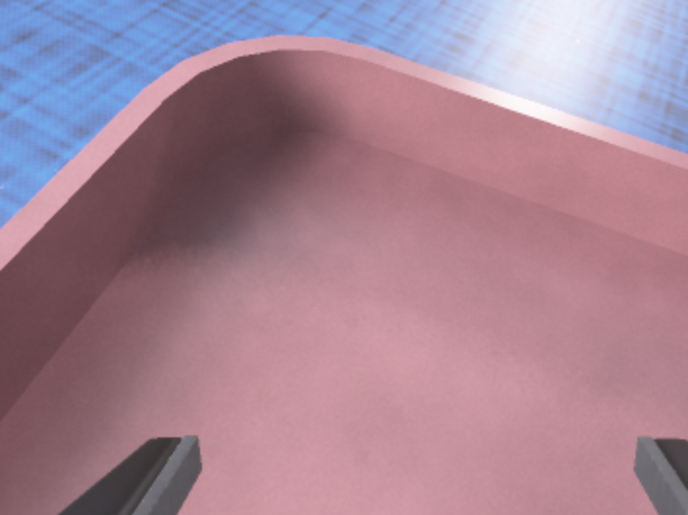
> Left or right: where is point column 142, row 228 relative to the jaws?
I'm going with left.
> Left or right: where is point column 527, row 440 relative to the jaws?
I'm going with right.
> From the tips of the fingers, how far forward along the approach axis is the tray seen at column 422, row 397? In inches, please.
1.7 in.
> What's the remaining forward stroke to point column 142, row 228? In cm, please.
Looks like 6.4 cm.
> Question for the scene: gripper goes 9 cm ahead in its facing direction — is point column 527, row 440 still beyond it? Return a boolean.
False
